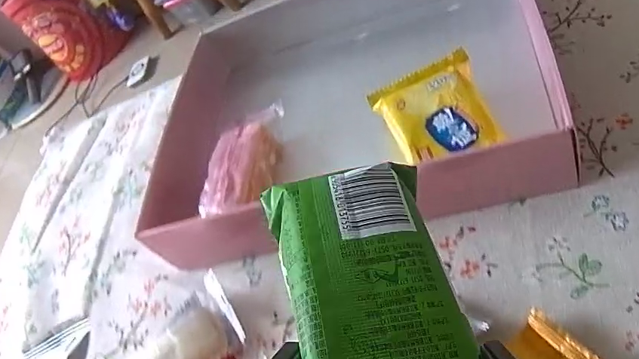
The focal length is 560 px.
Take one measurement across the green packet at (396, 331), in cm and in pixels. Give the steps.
True span ≈ 3.7 cm
Endpoints: (300, 351), (465, 318)
Span in the image = √((465 - 300)² + (351 - 318)²) = 168 px
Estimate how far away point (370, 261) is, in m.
0.132
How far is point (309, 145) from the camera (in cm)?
36.6
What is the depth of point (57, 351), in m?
0.355
